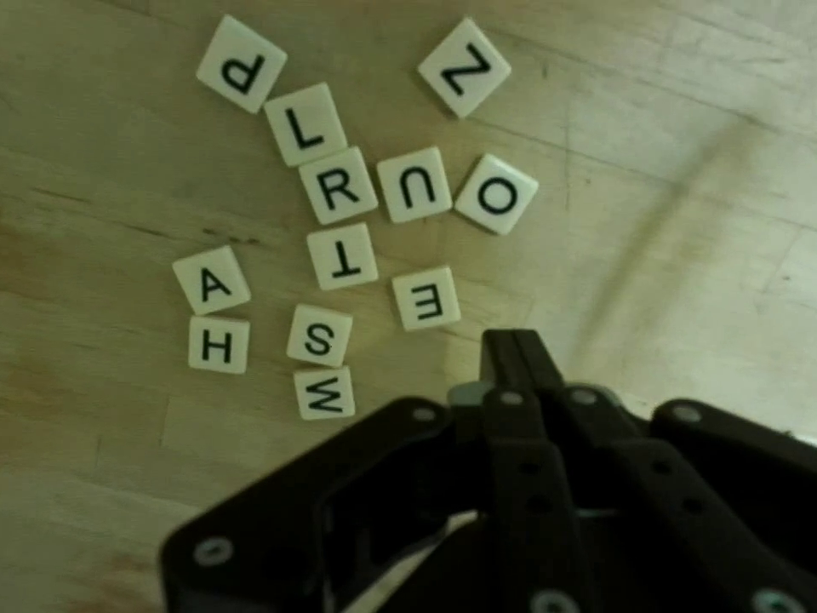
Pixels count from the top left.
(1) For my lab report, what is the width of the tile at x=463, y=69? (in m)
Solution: approx. 0.019 m
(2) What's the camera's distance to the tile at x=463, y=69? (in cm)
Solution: approx. 16.8 cm
